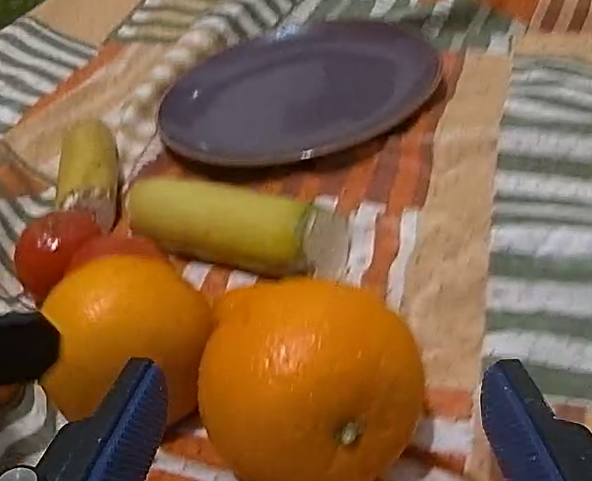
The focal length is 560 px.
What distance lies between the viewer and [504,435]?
94 mm

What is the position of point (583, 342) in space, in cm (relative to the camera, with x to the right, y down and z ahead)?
(11.1, 4.0, 19.5)

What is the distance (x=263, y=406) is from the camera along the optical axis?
0.143 meters

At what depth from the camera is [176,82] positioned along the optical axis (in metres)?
0.407

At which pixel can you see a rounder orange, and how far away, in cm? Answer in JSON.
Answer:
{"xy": [311, 398], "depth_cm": 14.1}

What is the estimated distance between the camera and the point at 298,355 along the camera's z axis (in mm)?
144

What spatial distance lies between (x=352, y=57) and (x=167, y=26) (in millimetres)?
234

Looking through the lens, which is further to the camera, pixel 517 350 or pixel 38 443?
pixel 517 350

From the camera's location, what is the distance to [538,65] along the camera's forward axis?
35.2 centimetres

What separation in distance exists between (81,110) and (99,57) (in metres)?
0.101

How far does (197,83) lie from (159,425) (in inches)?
13.29

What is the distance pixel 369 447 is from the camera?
0.149m

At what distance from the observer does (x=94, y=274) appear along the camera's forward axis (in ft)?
0.574

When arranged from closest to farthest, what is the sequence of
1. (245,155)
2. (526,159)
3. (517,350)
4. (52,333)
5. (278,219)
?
1. (52,333)
2. (517,350)
3. (278,219)
4. (526,159)
5. (245,155)

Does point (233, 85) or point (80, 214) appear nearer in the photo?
point (80, 214)

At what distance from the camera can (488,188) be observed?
278mm

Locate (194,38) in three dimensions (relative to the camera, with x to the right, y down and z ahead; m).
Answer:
(-0.085, -0.165, 0.437)

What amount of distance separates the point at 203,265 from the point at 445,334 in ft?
0.380
